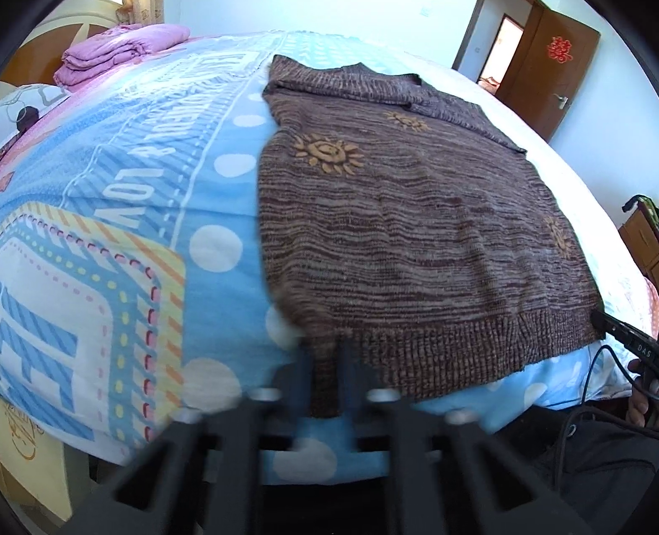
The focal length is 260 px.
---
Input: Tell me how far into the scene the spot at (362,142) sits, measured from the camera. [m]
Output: 0.21m
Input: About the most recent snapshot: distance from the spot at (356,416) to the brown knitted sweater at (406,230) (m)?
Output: 0.12m
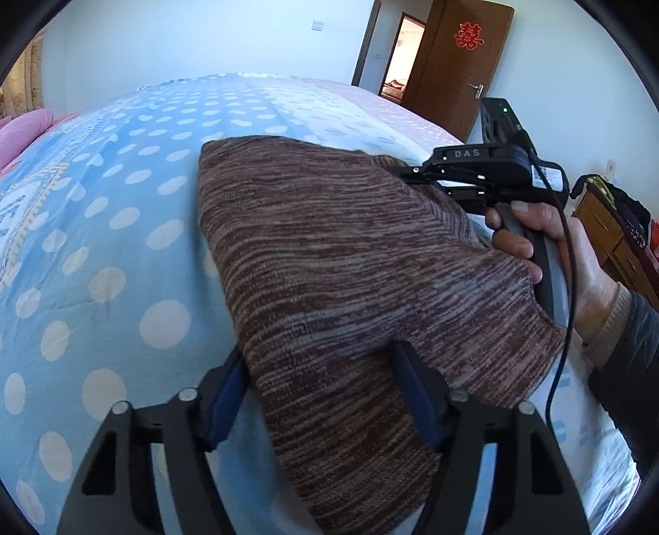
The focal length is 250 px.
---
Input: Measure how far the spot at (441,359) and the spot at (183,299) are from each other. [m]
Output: 0.14m
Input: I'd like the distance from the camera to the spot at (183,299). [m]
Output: 0.13m
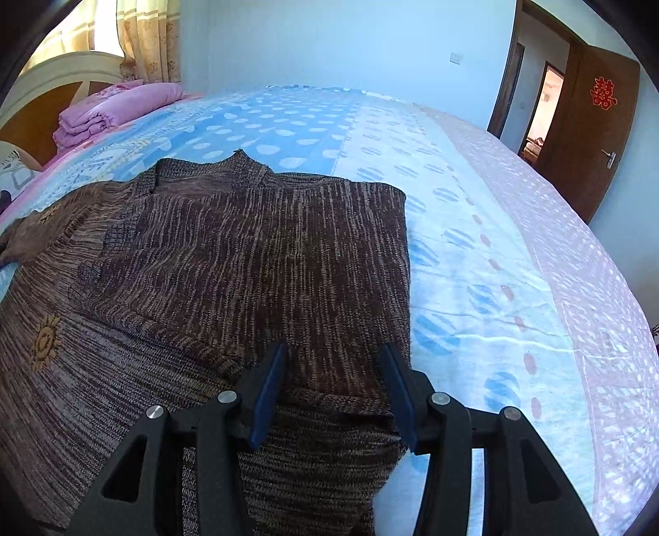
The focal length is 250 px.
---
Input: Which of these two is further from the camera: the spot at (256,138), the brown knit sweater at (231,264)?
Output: the spot at (256,138)
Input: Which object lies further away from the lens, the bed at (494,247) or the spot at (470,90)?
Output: the spot at (470,90)
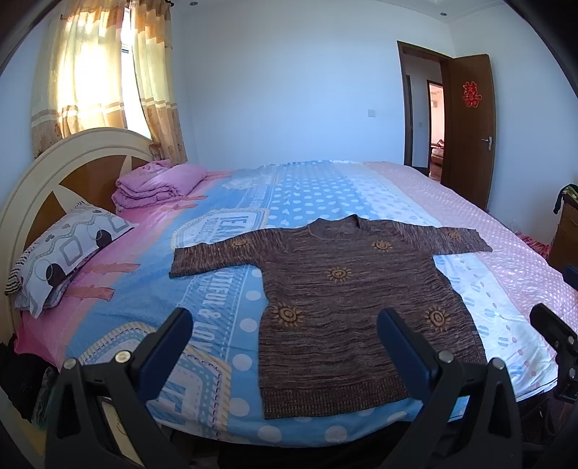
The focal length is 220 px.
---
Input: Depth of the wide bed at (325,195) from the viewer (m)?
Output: 0.88m
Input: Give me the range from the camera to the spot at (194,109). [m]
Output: 2.07m
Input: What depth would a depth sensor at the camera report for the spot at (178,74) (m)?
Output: 1.66m
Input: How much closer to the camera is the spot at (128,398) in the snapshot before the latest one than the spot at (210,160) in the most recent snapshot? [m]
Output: 2.31m
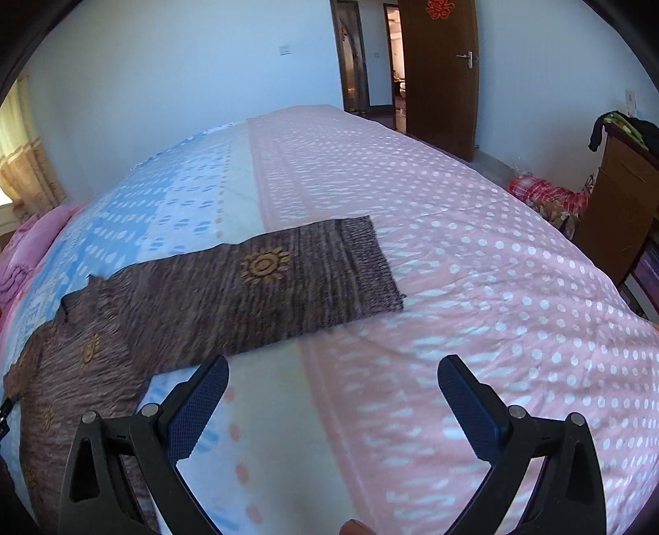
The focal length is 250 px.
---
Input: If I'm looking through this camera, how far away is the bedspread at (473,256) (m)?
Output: 0.23m
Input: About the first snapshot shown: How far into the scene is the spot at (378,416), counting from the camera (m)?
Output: 0.07m
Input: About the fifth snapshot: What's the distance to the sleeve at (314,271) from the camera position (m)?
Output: 0.25m
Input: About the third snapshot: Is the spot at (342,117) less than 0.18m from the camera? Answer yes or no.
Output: no
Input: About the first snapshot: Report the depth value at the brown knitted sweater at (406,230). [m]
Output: 0.16m
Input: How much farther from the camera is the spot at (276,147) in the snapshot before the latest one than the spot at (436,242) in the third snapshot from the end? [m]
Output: 2.10m
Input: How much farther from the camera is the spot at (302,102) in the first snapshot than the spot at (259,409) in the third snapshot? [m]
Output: 0.17m
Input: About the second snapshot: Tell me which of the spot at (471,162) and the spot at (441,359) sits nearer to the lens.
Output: the spot at (441,359)
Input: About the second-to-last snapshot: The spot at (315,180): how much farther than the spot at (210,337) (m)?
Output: 0.75m
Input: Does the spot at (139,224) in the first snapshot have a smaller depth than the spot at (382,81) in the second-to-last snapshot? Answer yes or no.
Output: yes
